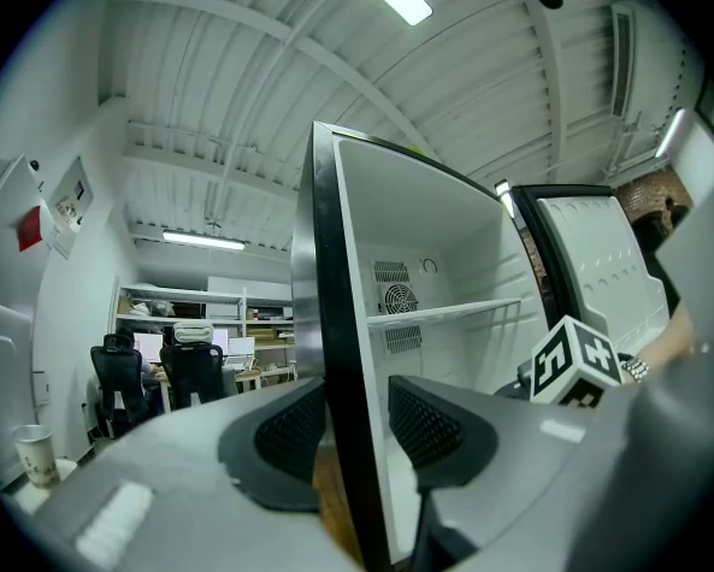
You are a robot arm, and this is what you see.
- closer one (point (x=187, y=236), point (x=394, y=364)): Point (x=394, y=364)
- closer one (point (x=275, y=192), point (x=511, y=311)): Point (x=511, y=311)
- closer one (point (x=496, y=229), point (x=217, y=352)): Point (x=496, y=229)
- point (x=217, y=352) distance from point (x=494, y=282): 69.6in
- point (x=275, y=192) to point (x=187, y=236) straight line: 57.2in
